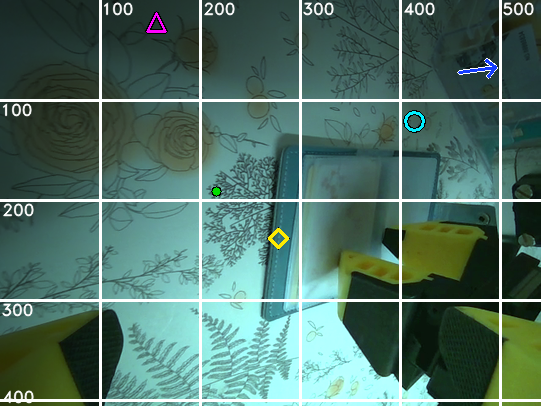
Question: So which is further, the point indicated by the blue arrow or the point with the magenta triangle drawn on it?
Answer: the point indicated by the blue arrow

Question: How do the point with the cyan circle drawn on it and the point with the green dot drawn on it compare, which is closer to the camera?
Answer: the point with the green dot drawn on it

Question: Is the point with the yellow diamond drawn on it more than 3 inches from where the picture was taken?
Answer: yes

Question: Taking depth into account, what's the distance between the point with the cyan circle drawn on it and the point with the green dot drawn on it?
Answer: 6.3 inches

